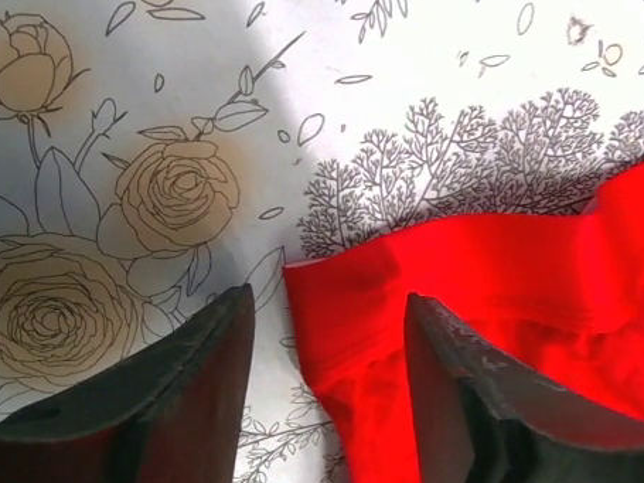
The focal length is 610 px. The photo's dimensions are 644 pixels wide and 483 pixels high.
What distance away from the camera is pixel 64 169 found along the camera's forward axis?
130 millimetres

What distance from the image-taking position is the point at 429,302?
0.132 metres

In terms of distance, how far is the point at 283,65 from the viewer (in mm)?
135

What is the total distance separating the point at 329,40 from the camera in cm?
13.5

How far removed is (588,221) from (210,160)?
9.3cm

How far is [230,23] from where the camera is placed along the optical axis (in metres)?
0.128

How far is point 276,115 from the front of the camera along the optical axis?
13.9cm

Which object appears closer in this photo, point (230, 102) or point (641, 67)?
point (230, 102)

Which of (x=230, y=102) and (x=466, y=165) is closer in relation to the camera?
(x=230, y=102)

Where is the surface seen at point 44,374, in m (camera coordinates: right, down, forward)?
(-0.066, 0.032, 0.146)

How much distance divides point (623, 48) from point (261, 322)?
119mm

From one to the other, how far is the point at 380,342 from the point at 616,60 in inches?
3.84

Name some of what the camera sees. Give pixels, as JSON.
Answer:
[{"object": "red underwear", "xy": [640, 312]}]

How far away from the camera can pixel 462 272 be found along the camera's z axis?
0.159 m

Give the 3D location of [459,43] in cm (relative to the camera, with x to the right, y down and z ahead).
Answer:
(3.3, -4.8, 14.4)

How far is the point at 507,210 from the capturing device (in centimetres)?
16.6

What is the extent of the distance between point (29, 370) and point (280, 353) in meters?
0.061
